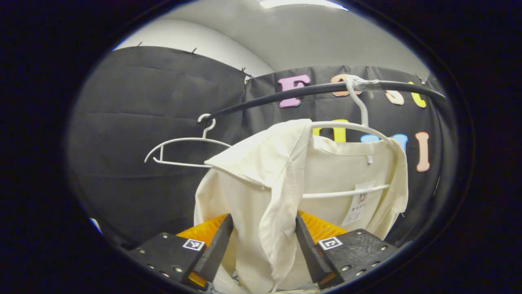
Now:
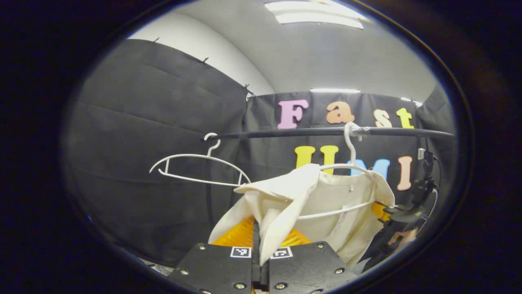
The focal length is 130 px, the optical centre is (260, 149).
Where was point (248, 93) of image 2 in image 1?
[246, 76]
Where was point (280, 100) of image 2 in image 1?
[279, 78]
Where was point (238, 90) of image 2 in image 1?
[234, 74]
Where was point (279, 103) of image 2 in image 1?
[279, 80]
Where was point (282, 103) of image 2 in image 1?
[282, 80]
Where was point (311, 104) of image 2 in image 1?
[313, 79]
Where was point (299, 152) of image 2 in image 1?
hidden
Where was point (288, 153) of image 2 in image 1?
hidden
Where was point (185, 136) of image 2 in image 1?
[182, 125]
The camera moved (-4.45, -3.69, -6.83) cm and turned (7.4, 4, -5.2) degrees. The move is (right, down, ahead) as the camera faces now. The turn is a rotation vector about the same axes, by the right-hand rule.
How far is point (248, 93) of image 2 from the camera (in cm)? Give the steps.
Match in image 1: (246, 76)
Lens distortion: too large to triangulate
Depth by eye ~ 157.4 cm
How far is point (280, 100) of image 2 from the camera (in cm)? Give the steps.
Match in image 1: (279, 78)
Lens distortion: too large to triangulate
Depth by eye ~ 125.1 cm
